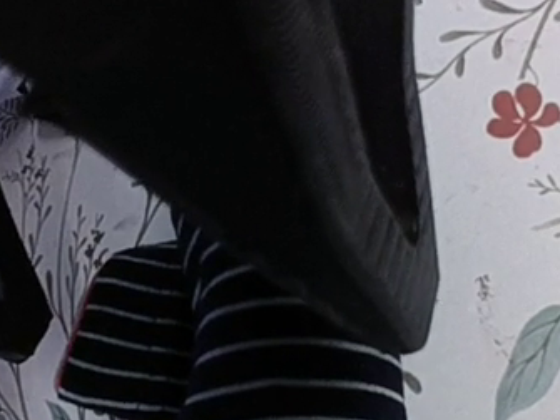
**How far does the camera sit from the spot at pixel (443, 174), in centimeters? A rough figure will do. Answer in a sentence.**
From the viewpoint of this photo, the spot at pixel (443, 174) is 13 centimeters away.

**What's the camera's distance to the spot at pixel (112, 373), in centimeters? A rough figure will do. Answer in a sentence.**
The spot at pixel (112, 373) sits 11 centimeters from the camera.

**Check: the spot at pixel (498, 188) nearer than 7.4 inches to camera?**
Yes

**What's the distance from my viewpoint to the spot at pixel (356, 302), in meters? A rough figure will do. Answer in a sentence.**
The z-distance from the camera to the spot at pixel (356, 302) is 0.06 meters.

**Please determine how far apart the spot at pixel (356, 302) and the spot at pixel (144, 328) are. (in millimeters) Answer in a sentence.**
The vector from the spot at pixel (356, 302) to the spot at pixel (144, 328) has a length of 70 millimeters.

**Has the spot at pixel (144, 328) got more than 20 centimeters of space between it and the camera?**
No

